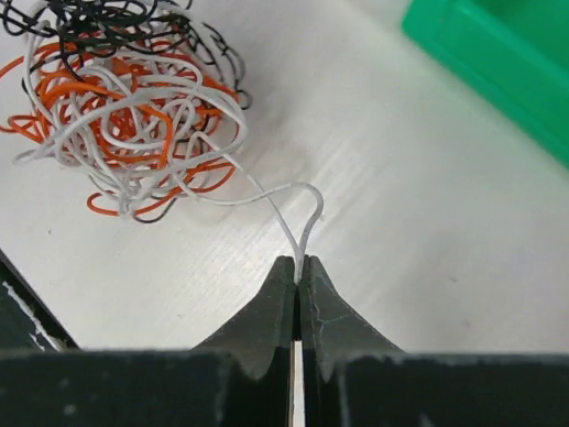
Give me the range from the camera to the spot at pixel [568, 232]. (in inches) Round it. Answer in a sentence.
Measured from the camera, the spot at pixel [568, 232] is 8 in away.
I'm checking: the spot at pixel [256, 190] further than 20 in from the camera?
no
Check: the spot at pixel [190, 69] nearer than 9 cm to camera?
no
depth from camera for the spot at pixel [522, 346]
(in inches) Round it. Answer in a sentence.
Relative to the camera, the spot at pixel [522, 346] sits at a depth of 8 in.
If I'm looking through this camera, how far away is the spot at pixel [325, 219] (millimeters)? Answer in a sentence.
The spot at pixel [325, 219] lies at roughly 239 mm from the camera.
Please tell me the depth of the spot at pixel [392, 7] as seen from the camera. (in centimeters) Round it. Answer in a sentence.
The spot at pixel [392, 7] is at a depth of 20 cm.
